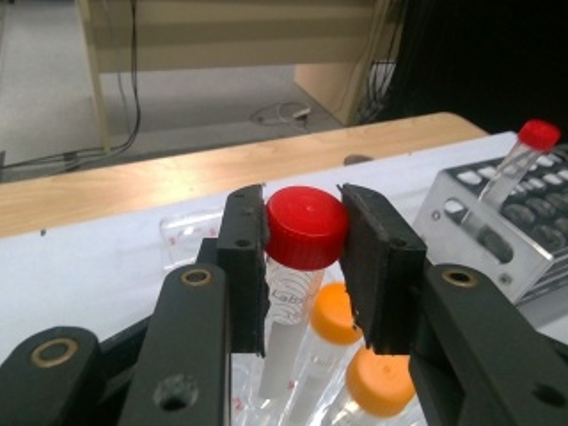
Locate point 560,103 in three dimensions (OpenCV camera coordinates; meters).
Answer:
(0.703, -0.279, 1.020)

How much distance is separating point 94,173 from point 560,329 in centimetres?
43.7

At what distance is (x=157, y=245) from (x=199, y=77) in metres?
2.116

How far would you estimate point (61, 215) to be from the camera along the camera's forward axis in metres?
0.337

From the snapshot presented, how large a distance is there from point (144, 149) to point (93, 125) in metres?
0.333

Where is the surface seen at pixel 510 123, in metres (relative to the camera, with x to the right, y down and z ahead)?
(0.653, -0.260, 1.149)

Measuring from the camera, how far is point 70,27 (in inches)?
102.56

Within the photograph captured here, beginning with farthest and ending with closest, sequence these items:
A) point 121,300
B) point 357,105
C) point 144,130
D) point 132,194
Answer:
1. point 357,105
2. point 144,130
3. point 132,194
4. point 121,300

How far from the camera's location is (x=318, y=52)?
165.3 centimetres

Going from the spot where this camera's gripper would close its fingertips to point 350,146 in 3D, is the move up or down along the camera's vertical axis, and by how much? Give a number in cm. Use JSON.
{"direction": "up", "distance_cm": 9.3}

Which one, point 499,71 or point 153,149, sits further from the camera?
point 153,149

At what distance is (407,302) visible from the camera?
0.081m

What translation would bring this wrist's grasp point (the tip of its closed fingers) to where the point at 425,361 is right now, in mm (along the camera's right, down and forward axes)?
(24, 23, -35)

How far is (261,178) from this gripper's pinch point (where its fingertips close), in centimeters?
31.8

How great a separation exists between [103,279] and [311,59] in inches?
62.49

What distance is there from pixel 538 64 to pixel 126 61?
1252 millimetres

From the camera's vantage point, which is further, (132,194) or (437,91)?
(437,91)

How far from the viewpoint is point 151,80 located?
82.35 inches

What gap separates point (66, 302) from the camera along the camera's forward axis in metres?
0.252

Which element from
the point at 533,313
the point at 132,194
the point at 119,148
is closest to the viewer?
the point at 533,313

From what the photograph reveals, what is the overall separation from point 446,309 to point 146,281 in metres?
0.249

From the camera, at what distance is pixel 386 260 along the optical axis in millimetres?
79

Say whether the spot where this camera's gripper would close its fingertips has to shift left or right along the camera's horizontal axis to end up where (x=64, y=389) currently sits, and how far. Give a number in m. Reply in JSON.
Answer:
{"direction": "left", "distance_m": 0.033}

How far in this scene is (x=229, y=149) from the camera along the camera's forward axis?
1.510 ft

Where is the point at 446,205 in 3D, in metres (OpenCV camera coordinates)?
(0.131, -0.006, 0.320)

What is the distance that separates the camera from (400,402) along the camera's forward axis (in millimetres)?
118

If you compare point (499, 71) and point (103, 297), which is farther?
point (499, 71)
